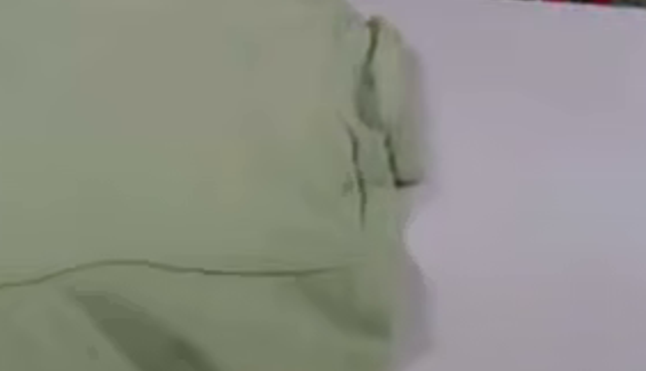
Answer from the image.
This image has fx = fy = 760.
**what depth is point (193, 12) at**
The camera sees point (193, 12) at a depth of 21.8 in.

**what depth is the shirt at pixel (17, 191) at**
The camera sees the shirt at pixel (17, 191) at a depth of 13.3 in.

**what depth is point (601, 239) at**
The camera sees point (601, 239) at a depth of 14.4 in.

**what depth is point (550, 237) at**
The camera sees point (550, 237) at a depth of 14.3 in.

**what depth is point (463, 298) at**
The camera sees point (463, 298) at a depth of 12.4 in.

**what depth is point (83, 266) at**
The camera sees point (83, 266) at a depth of 11.6 in.

